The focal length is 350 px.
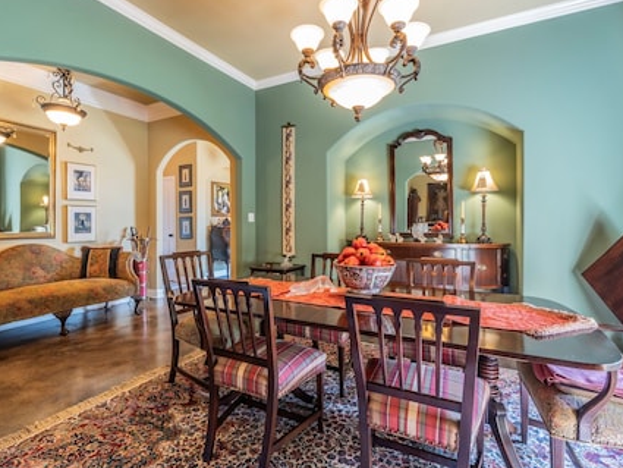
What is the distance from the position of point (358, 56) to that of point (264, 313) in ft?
5.31

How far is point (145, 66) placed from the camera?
3.16 metres

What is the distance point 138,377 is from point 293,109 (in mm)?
3358

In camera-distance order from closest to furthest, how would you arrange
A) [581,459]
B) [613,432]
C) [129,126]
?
[613,432]
[581,459]
[129,126]

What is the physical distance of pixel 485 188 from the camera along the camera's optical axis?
385 centimetres

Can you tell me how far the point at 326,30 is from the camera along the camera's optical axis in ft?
11.7

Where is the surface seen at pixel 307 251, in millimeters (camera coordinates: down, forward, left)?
(217, 4384, 64)

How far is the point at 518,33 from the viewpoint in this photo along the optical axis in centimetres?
322

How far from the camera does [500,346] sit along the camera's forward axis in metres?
1.37

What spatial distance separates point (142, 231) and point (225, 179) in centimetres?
221

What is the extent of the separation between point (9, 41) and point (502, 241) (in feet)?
15.4

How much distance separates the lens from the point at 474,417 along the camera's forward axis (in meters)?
1.36

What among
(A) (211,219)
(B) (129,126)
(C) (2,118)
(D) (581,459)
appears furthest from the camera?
(A) (211,219)

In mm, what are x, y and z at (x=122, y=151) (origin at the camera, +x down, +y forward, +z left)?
(-1270, 5276, 2923)

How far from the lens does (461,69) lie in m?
3.45

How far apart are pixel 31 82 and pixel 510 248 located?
5.98 metres

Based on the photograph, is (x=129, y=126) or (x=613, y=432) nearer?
(x=613, y=432)

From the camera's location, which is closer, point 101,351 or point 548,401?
point 548,401

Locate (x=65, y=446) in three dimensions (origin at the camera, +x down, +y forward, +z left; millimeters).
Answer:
(1182, 1904, 1375)

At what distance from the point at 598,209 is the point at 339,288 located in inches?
94.0

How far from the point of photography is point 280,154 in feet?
14.6

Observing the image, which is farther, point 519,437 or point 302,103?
point 302,103

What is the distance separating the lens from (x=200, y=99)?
377cm
